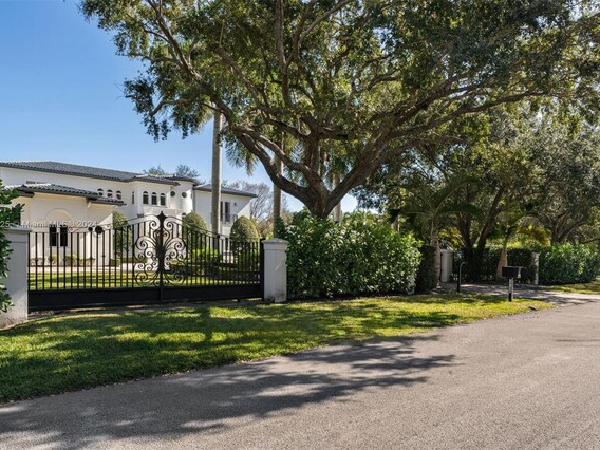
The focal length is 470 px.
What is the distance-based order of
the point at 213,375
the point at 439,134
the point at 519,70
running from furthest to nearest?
1. the point at 439,134
2. the point at 519,70
3. the point at 213,375

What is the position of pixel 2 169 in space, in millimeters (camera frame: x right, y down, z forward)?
(-17730, -3305, 27938)

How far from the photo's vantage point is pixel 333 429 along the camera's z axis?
4.07 m

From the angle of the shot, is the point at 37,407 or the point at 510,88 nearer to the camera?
the point at 37,407

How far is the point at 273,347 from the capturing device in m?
7.07

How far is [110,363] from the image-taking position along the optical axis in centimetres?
577

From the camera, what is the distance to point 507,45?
381 inches

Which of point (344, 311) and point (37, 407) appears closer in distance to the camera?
point (37, 407)

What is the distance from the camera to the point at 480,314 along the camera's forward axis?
1103 centimetres

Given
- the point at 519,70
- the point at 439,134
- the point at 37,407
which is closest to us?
the point at 37,407

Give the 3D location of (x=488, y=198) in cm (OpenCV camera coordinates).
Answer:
(873, -125, 2169)

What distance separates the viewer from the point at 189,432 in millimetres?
3967

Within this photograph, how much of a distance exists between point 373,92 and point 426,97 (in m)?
3.19

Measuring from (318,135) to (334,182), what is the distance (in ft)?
31.6

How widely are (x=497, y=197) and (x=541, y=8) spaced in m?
12.5

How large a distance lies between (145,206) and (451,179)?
2379cm

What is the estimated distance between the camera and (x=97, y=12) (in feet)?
40.3

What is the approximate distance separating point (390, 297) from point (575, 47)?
808cm

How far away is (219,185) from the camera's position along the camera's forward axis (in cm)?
2500

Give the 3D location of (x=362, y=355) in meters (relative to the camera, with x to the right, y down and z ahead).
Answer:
(0.92, 1.91, 6.85)

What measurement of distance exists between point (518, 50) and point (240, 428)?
997 centimetres

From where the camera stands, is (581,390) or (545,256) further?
(545,256)

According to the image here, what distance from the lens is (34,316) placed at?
873cm
